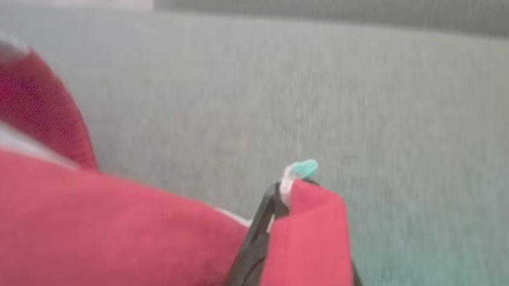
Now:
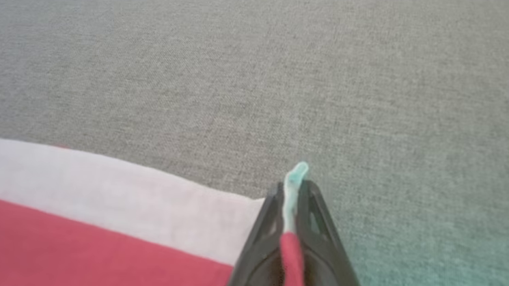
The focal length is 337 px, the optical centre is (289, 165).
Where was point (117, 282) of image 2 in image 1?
out of view
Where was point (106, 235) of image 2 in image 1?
out of view
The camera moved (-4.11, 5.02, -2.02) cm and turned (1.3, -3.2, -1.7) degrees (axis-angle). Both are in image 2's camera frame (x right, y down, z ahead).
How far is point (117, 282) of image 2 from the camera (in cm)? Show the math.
In image 1: out of view, so can't triangulate
Depth by eye ~ 9.4 cm
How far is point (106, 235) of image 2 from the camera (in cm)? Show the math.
In image 1: out of view, so can't triangulate
Depth by eye ~ 10.5 cm
